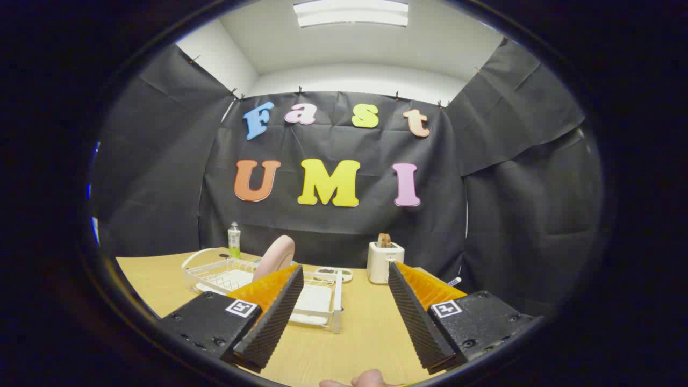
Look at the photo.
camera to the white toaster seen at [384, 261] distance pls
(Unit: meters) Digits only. 0.545
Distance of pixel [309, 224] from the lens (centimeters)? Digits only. 89.5
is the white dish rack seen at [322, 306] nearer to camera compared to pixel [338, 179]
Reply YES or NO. YES
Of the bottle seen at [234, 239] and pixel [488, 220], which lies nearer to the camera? bottle seen at [234, 239]
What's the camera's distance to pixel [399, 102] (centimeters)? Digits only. 115.6
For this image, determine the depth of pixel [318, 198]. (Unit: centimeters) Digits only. 94.5
